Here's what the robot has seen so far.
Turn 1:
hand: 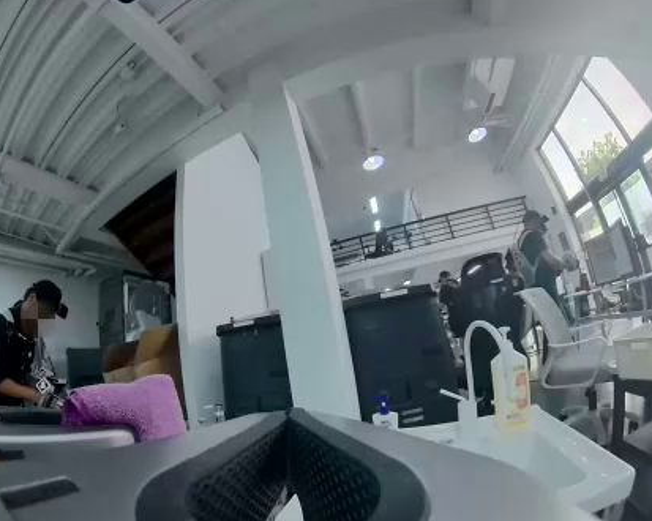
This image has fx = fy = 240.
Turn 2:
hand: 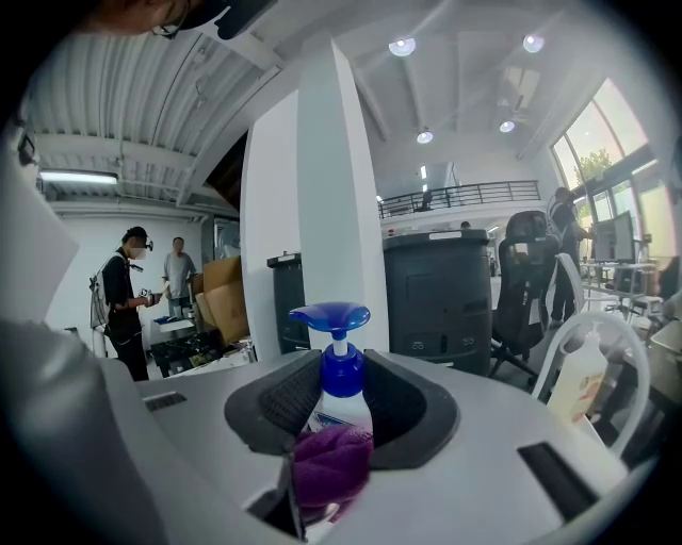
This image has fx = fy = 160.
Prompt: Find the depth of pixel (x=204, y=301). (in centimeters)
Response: approx. 103.1 cm

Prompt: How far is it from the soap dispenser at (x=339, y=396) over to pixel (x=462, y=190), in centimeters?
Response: approx. 651.1 cm

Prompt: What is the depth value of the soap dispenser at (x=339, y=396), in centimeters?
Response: approx. 9.6 cm

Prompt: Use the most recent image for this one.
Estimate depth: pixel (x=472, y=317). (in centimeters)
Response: approx. 57.0 cm

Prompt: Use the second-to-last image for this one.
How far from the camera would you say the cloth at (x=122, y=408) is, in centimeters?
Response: approx. 8.8 cm

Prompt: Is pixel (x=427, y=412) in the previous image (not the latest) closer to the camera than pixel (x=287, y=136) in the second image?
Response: yes

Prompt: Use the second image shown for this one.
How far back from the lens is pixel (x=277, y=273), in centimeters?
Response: approx. 103.0 cm

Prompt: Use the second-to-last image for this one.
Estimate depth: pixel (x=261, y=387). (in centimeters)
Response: approx. 114.7 cm

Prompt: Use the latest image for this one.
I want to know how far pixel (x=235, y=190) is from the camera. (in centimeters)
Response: approx. 212.1 cm

